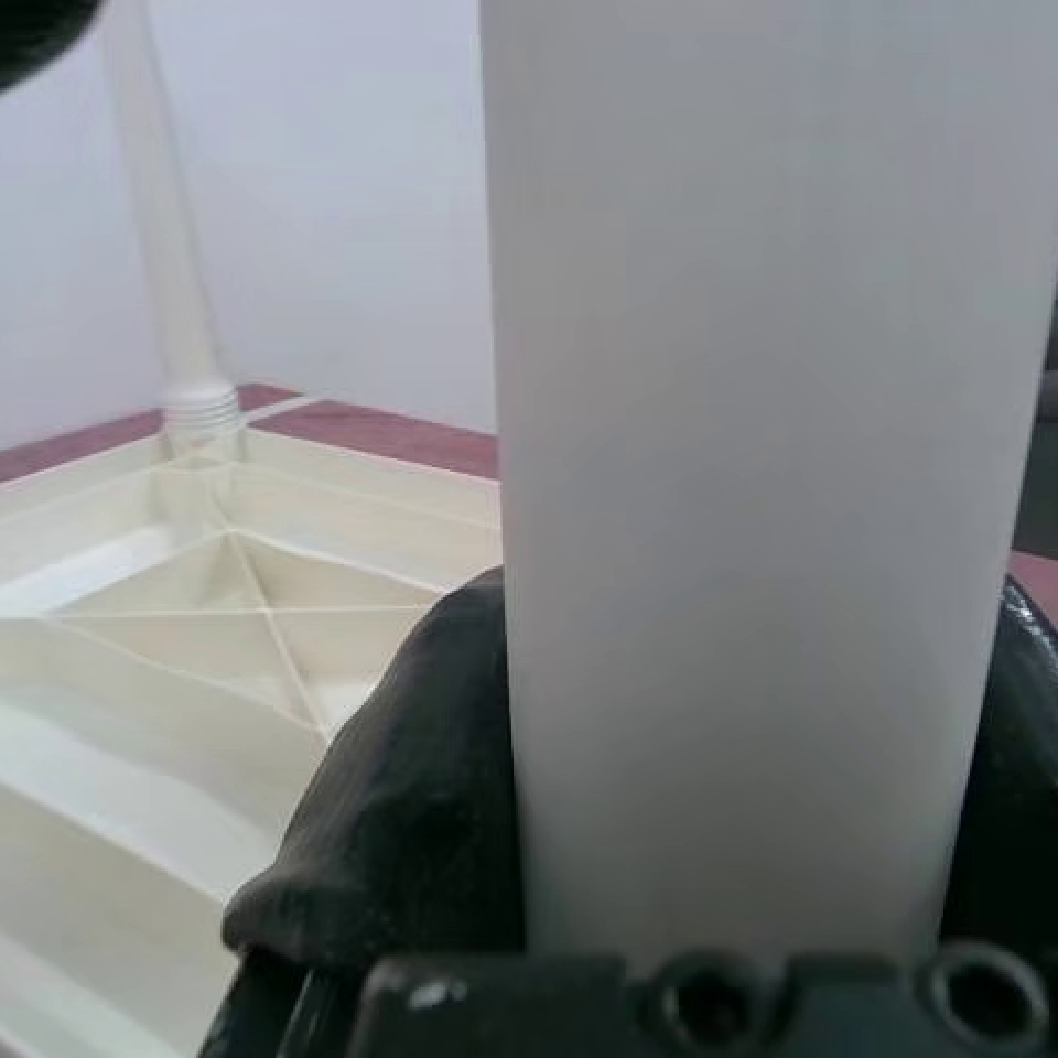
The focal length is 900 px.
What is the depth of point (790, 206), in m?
0.052
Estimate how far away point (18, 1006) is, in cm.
23.1
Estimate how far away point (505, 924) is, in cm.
6.2
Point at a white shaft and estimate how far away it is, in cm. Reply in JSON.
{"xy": [781, 214], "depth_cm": 5.2}
